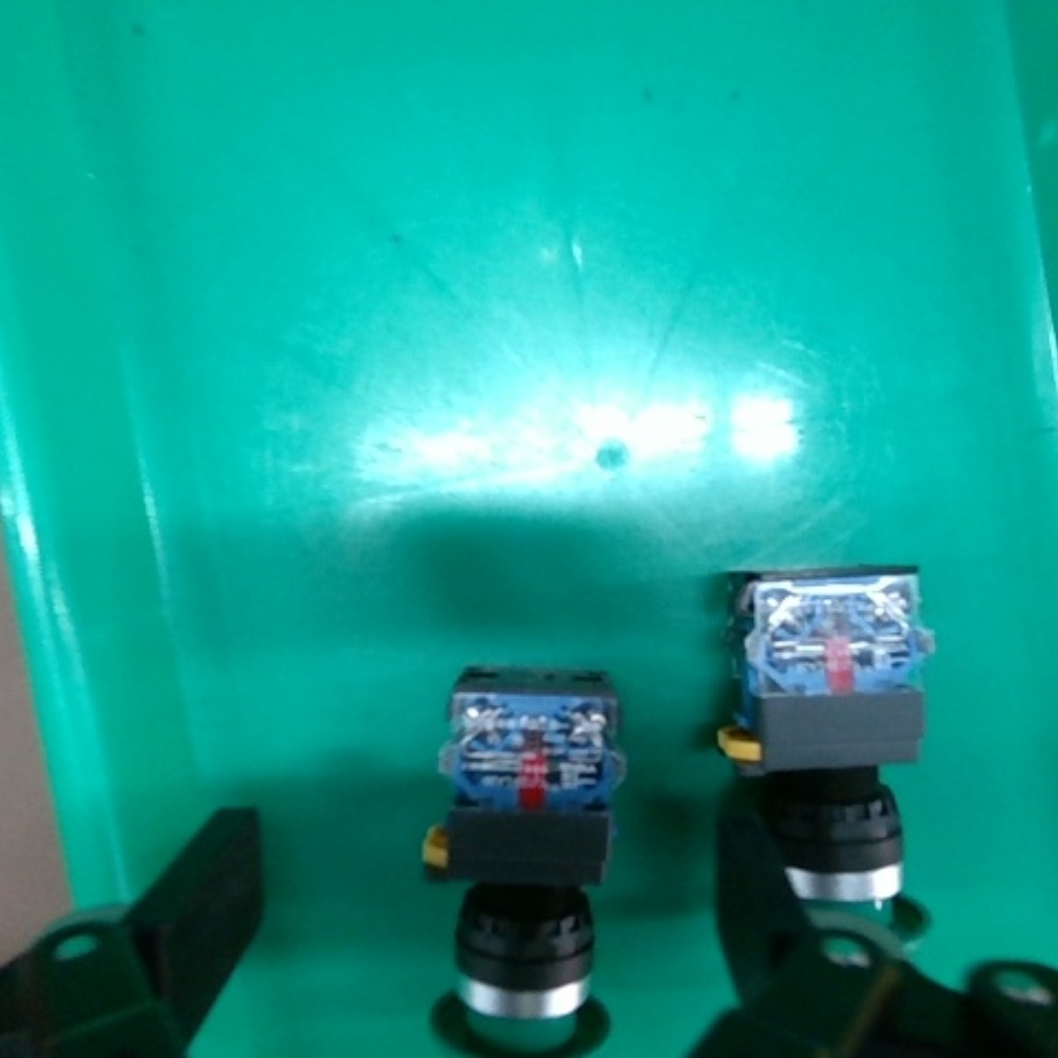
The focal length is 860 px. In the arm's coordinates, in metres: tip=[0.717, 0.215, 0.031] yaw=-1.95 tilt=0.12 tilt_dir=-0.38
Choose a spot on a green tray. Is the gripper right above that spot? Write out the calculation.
Green tray: pixel (411, 336)
Going straight down, the gripper lands at: (496, 836)
Error right in the picture ≈ -0.020 m
Error up in the picture ≈ 0.105 m
Picture right, in the arm's axes = (cos(yaw), sin(yaw)) = (cos(-1.95), sin(-1.95)) = (-0.370, -0.929)
Picture up, in the arm's axes = (-sin(yaw), cos(yaw)) = (0.929, -0.370)
Move = error right · picture right + error up · picture up = -0.020 · (-0.370, -0.929) + 0.105 · (0.929, -0.370) = (0.105, -0.020) m
New position = tip + move = (0.717, 0.215) + (0.105, -0.020) = (0.822, 0.195) m
Distance to move = √(0.105² + (-0.020)²) = 0.107 m
Lined up (within 0.02 m)? 0.107 ≥ 0.02, so no
